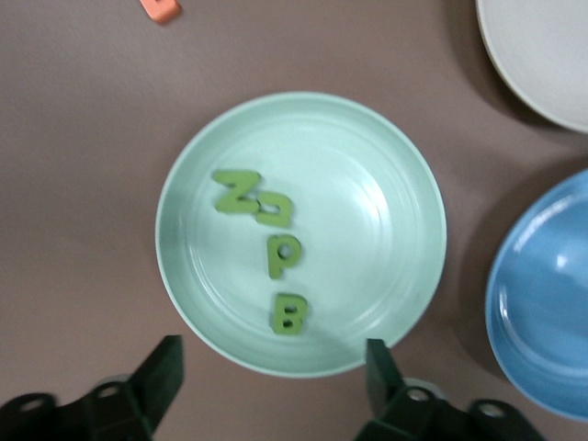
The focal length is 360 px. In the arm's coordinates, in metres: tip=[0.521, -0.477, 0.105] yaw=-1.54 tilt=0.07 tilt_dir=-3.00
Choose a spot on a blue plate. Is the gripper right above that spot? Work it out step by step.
Blue plate: at (537, 284)
Going straight down, the gripper lands at: (281, 285)
Error right in the picture ≈ 0.191 m
Error up in the picture ≈ -0.003 m
Picture right, in the arm's axes = (cos(yaw), sin(yaw)) = (cos(-1.54), sin(-1.54)) = (0.031, -1.000)
Picture up, in the arm's axes = (-sin(yaw), cos(yaw)) = (1.000, 0.031)
Move = error right × picture right + error up × picture up = 0.191 × (0.031, -1.000) + (-0.003) × (1.000, 0.031) = (0.003, -0.191) m
New position = tip + move = (0.521, -0.477) + (0.003, -0.191) = (0.524, -0.668) m
Distance to move = √(0.003² + (-0.191)²) = 0.191 m
Lined up (within 0.02 m)? 0.191 ≥ 0.02, so no
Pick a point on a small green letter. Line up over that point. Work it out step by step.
Small green letter: at (290, 310)
Going straight down, the gripper lands at: (281, 285)
Error right in the picture ≈ 0.006 m
Error up in the picture ≈ -0.018 m
Picture right, in the arm's axes = (cos(yaw), sin(yaw)) = (cos(-1.54), sin(-1.54)) = (0.031, -1.000)
Picture up, in the arm's axes = (-sin(yaw), cos(yaw)) = (1.000, 0.031)
Move = error right × picture right + error up × picture up = 0.006 × (0.031, -1.000) + (-0.018) × (1.000, 0.031) = (-0.018, -0.007) m
New position = tip + move = (0.521, -0.477) + (-0.018, -0.007) = (0.503, -0.484) m
Distance to move = √((-0.018)² + (-0.007)²) = 0.019 m
Already lined up (within 0.02 m)? 0.019 < 0.02, so yes
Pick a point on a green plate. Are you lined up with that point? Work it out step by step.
Green plate: at (368, 225)
Going straight down, the gripper lands at: (281, 285)
Error right in the picture ≈ 0.064 m
Error up in the picture ≈ 0.044 m
Picture right, in the arm's axes = (cos(yaw), sin(yaw)) = (cos(-1.54), sin(-1.54)) = (0.031, -1.000)
Picture up, in the arm's axes = (-sin(yaw), cos(yaw)) = (1.000, 0.031)
Move = error right × picture right + error up × picture up = 0.064 × (0.031, -1.000) + 0.044 × (1.000, 0.031) = (0.046, -0.063) m
New position = tip + move = (0.521, -0.477) + (0.046, -0.063) = (0.567, -0.540) m
Distance to move = √(0.046² + (-0.063)²) = 0.078 m
Lined up (within 0.02 m)? 0.078 ≥ 0.02, so no
